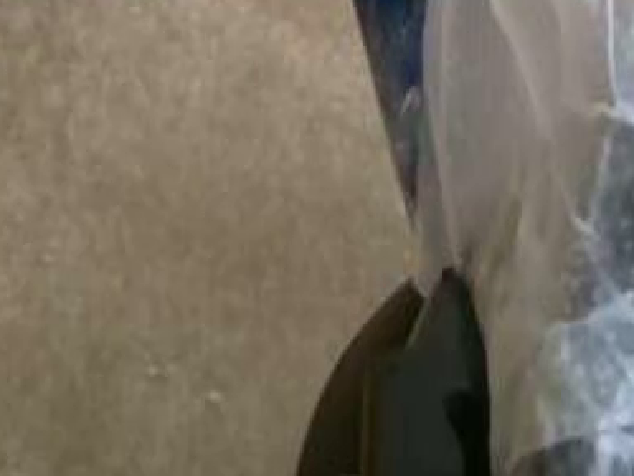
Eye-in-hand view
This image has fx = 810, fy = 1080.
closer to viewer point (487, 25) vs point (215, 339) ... point (487, 25)
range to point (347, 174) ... 53.1cm
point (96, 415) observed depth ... 42.7cm
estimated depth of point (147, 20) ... 54.0cm
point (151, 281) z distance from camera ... 46.6cm
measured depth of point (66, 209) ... 47.1cm
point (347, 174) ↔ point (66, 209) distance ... 17.2cm
